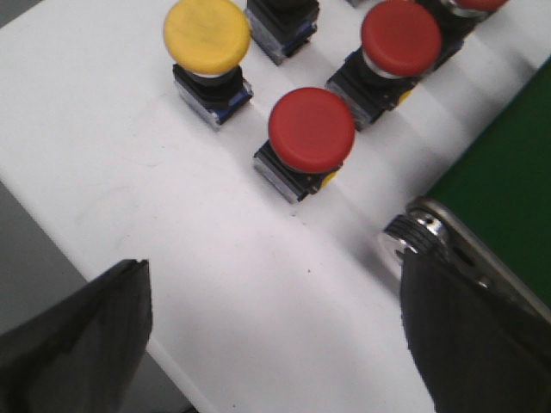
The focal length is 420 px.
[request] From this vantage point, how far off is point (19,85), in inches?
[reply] about 9.7 in
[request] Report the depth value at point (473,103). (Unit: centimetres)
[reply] about 27.6 cm
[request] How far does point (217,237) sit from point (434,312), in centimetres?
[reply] about 15.6 cm
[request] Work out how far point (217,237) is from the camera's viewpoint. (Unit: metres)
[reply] about 0.240 m
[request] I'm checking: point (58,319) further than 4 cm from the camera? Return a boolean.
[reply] true
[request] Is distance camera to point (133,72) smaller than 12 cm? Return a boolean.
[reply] false
